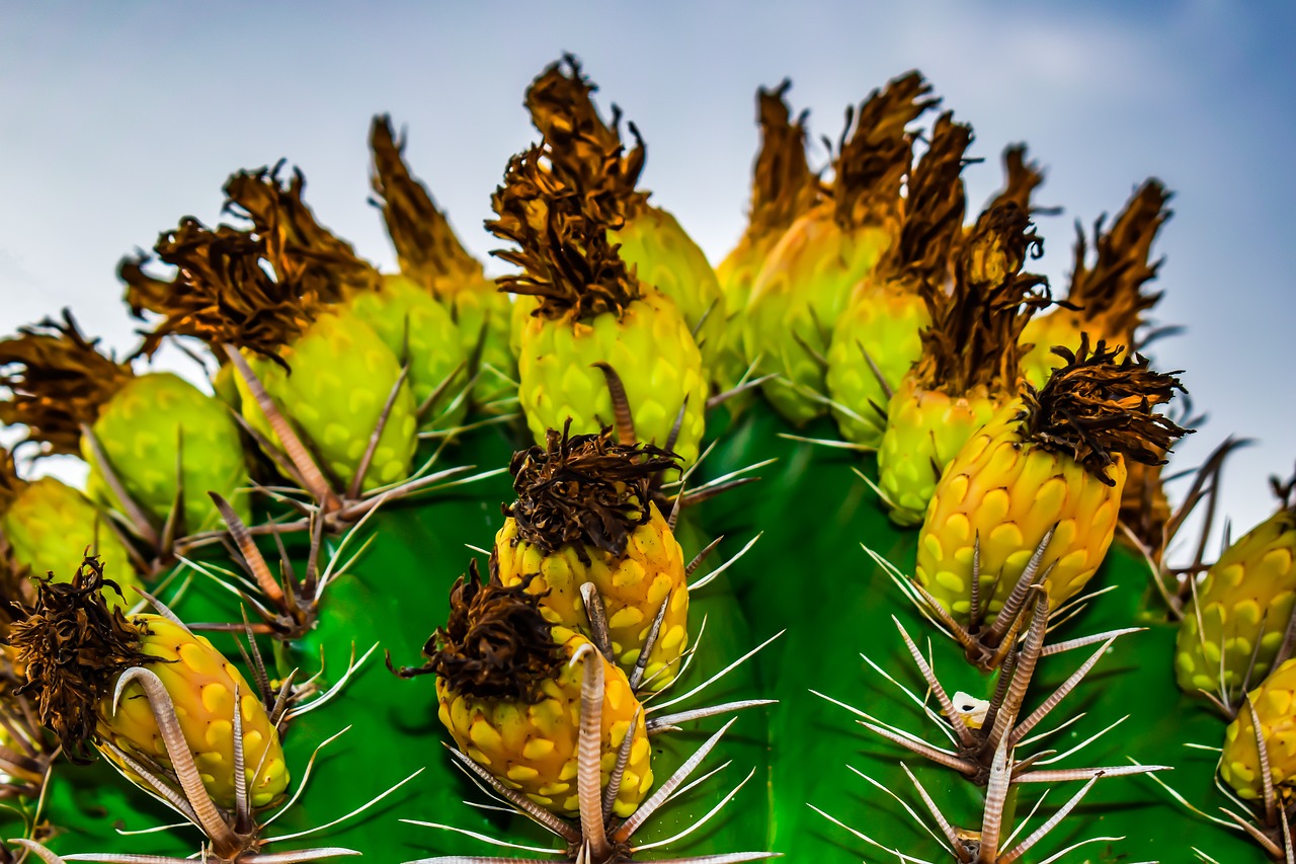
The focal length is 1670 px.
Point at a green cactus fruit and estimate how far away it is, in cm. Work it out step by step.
Location: (831, 252)
Edges: (768, 397), (911, 73)
Size in the image = √((911 - 768)² + (397 - 73)²) = 354 px
True size ≈ 7.5 cm
Distance = focal length · true size / size in the image = 1670 · 7.5 / 354 = 35.4 cm
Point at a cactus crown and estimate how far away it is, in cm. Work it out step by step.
Location: (982, 308)
Edges: (952, 393), (1019, 207)
Size in the image = √((1019 - 952)² + (393 - 207)²) = 198 px
True size ≈ 3.7 cm
Distance = focal length · true size / size in the image = 1670 · 3.7 / 198 = 31.2 cm
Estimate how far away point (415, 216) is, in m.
0.36
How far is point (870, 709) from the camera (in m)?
0.31
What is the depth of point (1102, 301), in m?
0.36
